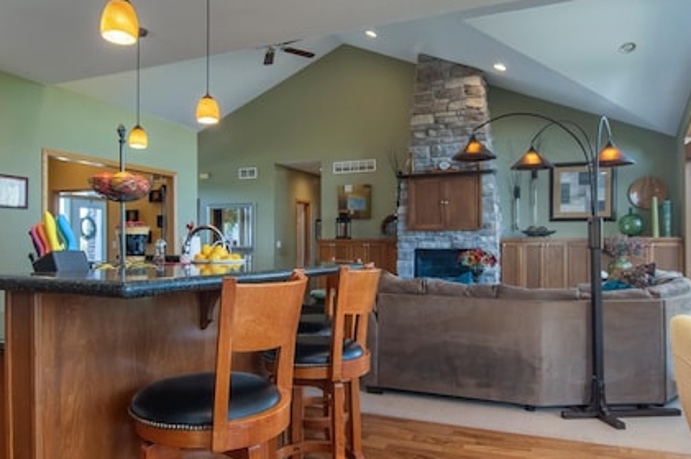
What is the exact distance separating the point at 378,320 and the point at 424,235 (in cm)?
412

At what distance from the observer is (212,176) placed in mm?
9943

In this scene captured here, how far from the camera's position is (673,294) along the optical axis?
3660 millimetres

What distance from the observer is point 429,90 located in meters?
7.83

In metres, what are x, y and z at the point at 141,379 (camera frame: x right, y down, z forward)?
(-0.62, 0.46, 1.54)

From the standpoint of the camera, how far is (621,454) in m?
2.82

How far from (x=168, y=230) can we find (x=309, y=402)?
4.37 meters

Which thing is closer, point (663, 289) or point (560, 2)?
point (663, 289)

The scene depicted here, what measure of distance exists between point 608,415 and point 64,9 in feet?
14.0

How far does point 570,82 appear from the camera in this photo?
6.48 meters

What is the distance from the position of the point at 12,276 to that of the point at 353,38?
7.71 meters

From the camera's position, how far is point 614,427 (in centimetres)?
323

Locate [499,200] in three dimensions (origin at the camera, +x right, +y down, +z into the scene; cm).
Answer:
(229, -43, 798)

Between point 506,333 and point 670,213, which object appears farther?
point 670,213

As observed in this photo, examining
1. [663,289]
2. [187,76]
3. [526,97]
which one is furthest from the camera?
[526,97]

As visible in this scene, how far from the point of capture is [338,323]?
1.86 m

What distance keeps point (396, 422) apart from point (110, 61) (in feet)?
11.7

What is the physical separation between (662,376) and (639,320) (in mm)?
381

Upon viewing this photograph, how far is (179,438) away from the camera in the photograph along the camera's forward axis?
48.5 inches

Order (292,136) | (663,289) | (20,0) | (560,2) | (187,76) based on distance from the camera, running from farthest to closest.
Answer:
(292,136) > (187,76) > (560,2) > (663,289) > (20,0)

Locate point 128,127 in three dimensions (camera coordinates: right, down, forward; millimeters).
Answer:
(-2472, -1169, 5754)

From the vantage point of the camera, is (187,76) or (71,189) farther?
(71,189)

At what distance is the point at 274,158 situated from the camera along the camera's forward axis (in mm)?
9521
